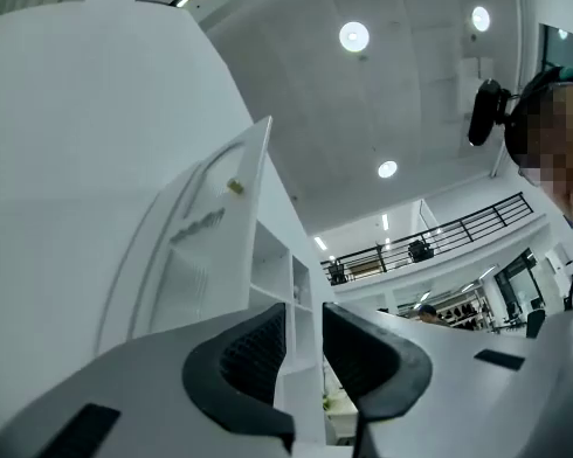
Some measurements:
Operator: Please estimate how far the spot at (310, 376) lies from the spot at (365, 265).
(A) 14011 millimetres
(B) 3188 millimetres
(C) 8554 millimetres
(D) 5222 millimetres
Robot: D
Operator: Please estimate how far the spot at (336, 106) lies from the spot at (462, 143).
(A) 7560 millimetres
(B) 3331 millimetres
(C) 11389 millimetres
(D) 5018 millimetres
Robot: D
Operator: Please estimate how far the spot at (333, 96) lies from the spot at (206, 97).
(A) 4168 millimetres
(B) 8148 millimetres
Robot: A
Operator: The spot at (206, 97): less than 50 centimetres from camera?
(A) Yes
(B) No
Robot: B
